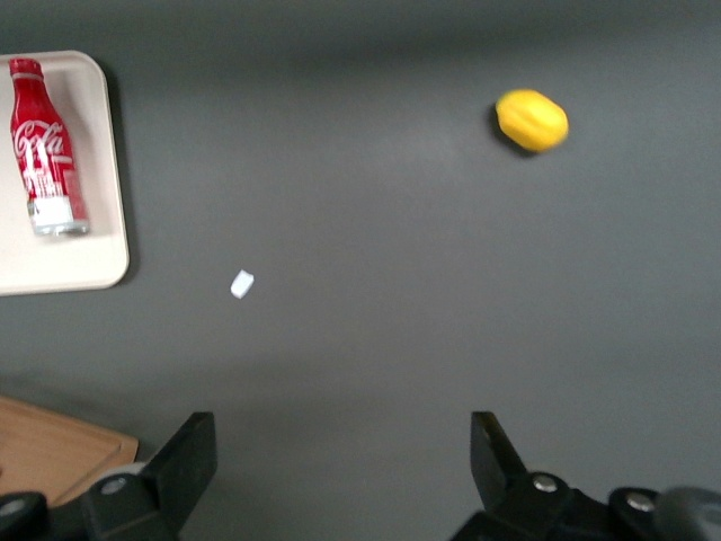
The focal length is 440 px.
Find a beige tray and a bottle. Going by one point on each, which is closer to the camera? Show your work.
Beige tray: pixel (36, 264), depth ~ 51.5 cm
Bottle: pixel (41, 138), depth ~ 45.9 cm
Compare the depths: 45.9 < 51.5
Closer: bottle
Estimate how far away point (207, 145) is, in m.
0.506
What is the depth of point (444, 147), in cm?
51.0
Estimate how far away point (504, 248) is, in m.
0.522
